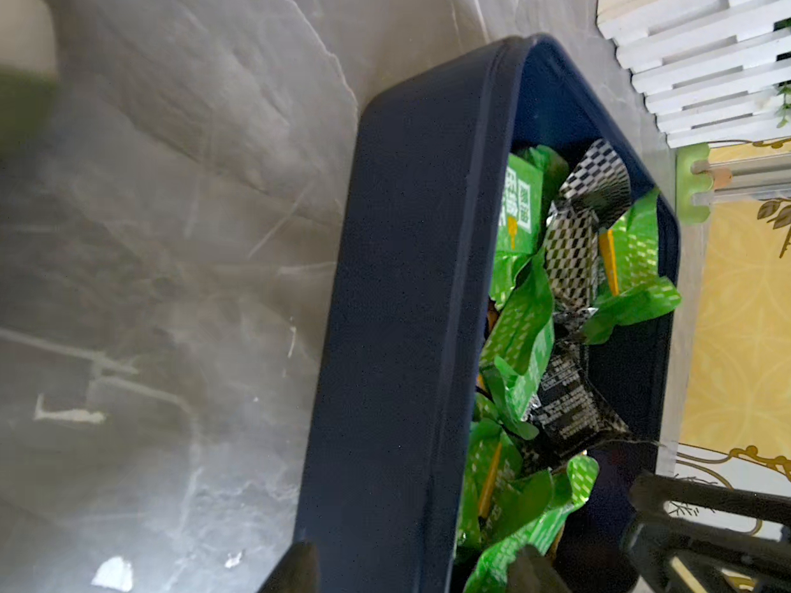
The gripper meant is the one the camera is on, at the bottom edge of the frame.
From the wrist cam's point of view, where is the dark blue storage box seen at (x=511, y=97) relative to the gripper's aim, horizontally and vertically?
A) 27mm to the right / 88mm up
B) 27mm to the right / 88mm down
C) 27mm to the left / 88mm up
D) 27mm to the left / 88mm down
A)

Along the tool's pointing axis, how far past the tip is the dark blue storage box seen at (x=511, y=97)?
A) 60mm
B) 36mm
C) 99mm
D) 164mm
A)

